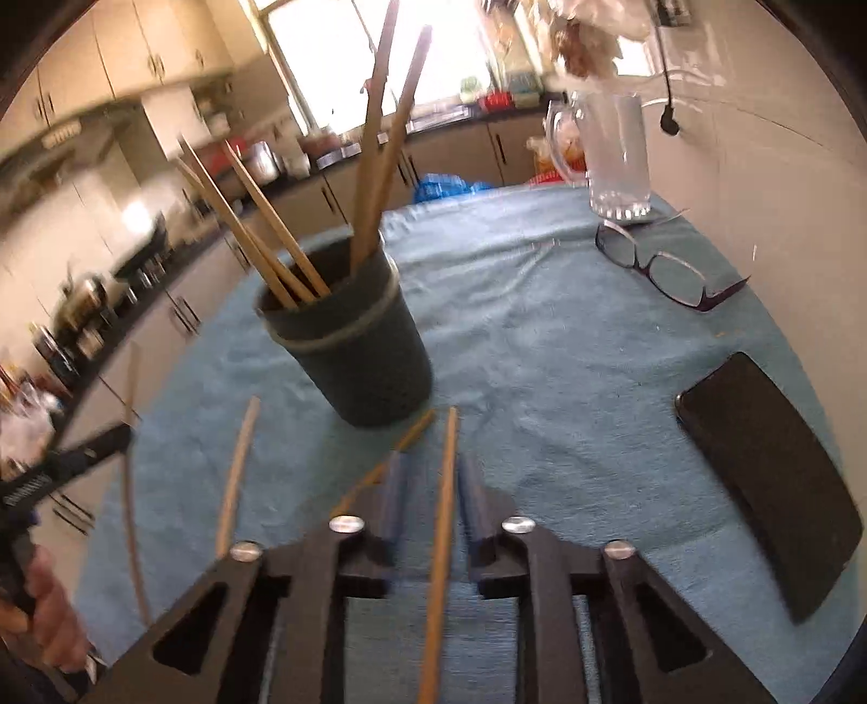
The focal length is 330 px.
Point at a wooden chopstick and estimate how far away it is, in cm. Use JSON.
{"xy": [317, 279], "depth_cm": 19.0}
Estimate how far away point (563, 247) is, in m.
0.289
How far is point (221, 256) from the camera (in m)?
1.099
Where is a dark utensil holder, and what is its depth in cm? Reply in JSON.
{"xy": [356, 340], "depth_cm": 16.3}
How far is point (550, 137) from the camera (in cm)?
30.3
